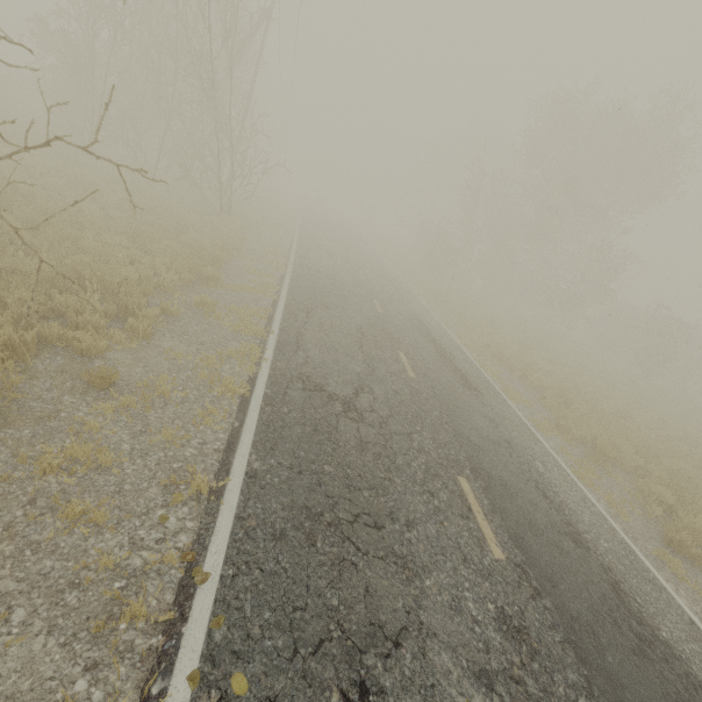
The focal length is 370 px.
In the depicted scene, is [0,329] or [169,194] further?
[169,194]

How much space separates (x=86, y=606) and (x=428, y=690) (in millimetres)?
2994

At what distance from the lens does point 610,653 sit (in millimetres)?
4399

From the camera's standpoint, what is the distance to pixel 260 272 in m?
13.2

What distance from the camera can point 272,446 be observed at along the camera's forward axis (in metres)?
5.38

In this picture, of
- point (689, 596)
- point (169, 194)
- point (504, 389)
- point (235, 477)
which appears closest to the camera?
point (235, 477)

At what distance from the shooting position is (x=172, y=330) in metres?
7.48

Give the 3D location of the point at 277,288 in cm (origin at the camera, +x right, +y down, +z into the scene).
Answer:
(-237, -201, 1195)

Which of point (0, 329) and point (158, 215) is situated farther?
point (158, 215)

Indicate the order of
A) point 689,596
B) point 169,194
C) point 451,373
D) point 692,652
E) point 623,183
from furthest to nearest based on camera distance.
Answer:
point 623,183, point 169,194, point 451,373, point 689,596, point 692,652

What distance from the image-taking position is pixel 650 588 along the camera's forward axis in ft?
19.3

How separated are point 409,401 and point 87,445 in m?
5.80

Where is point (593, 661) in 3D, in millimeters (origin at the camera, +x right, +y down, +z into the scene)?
(2726, 3493, 4200)

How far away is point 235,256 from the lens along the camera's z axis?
13.5 metres

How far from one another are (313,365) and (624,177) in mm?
29896

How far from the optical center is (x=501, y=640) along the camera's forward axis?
3984 millimetres

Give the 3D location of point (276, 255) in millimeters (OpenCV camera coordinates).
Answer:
(-3325, -4269, 16486)

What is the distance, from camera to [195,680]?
2841 mm

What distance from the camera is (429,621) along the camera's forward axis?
3.88m

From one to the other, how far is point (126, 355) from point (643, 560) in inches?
379

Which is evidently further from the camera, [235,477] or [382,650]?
[235,477]

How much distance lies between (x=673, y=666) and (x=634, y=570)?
1682 mm
